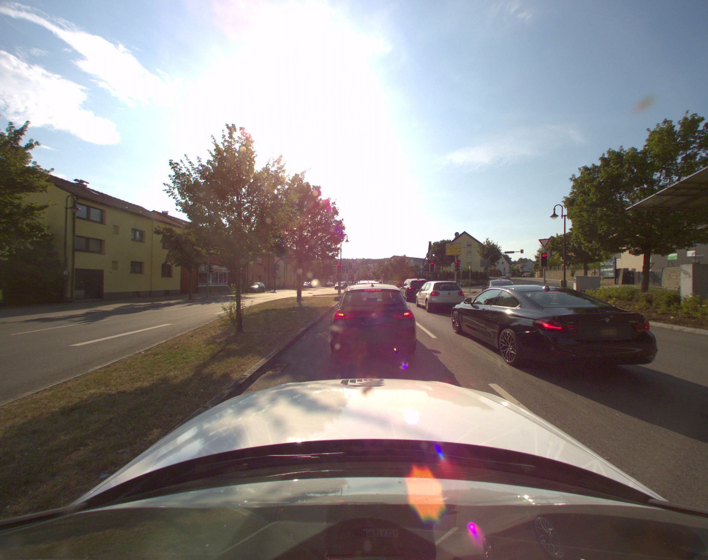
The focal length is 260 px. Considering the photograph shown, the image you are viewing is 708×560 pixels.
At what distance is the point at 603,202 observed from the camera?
13.2m

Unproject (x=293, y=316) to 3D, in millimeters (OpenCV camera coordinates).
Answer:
(-2621, 1497, 10666)

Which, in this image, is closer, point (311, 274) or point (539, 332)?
point (539, 332)

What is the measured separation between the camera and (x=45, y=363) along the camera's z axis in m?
5.02

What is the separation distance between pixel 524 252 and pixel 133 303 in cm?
5687

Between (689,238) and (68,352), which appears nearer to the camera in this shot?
(68,352)

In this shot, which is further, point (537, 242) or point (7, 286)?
point (537, 242)

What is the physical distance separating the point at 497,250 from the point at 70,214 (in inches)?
2435

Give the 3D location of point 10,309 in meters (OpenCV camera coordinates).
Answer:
(-18.28, 1.63, 13.91)

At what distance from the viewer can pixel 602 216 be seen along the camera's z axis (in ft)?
40.1

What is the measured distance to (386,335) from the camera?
4.90 m

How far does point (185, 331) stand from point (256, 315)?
118 inches

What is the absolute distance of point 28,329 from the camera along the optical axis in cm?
898

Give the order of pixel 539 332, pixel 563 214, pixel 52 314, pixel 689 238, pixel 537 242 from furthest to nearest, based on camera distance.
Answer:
pixel 537 242, pixel 563 214, pixel 52 314, pixel 689 238, pixel 539 332

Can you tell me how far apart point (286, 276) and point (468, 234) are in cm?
4709

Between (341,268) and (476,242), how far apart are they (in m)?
50.8

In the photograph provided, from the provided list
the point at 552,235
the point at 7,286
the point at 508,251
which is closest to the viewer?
the point at 7,286

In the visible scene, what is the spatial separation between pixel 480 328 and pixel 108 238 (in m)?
26.1

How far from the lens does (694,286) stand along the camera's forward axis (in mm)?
9522

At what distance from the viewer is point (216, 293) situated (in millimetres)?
32855

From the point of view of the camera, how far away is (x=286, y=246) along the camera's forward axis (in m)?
17.2

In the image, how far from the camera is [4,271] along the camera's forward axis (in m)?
14.8

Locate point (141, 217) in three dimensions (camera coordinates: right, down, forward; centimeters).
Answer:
(-1897, -522, 2314)
